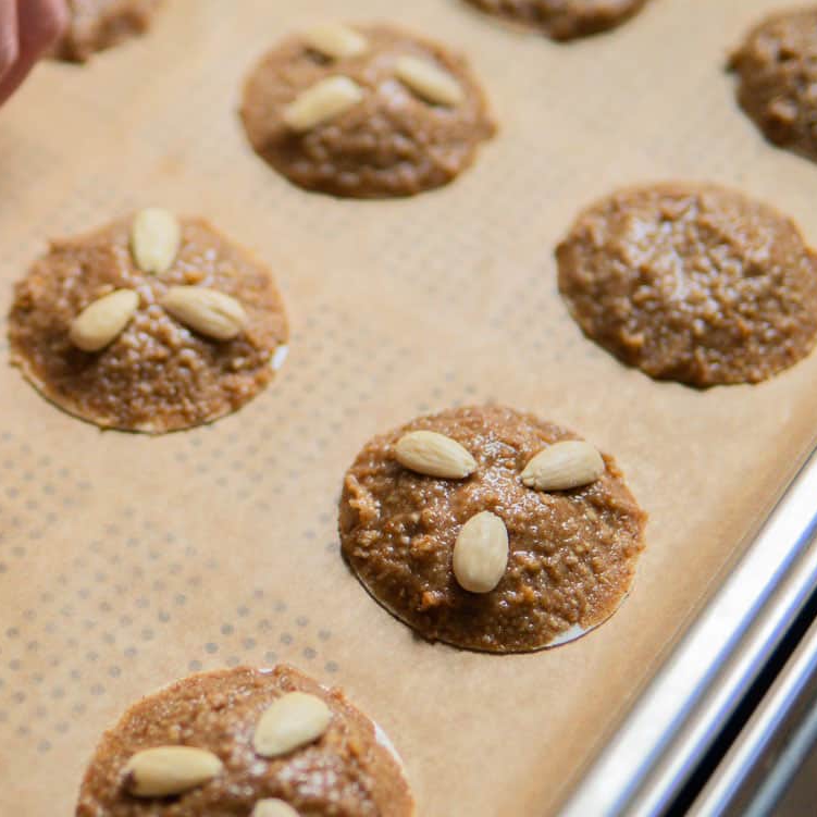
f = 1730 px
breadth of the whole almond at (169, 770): 1.1 cm
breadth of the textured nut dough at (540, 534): 7.0 cm
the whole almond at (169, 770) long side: 2.1 cm
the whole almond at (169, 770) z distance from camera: 36.6 cm
